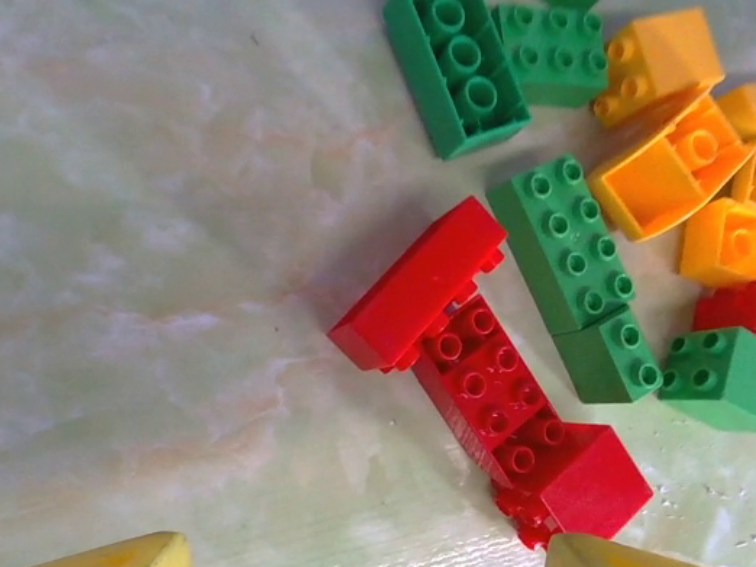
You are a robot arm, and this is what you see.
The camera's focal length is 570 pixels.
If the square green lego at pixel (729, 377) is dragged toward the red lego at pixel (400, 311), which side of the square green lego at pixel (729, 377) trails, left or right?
right

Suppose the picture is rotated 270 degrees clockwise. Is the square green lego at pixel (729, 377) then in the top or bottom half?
top

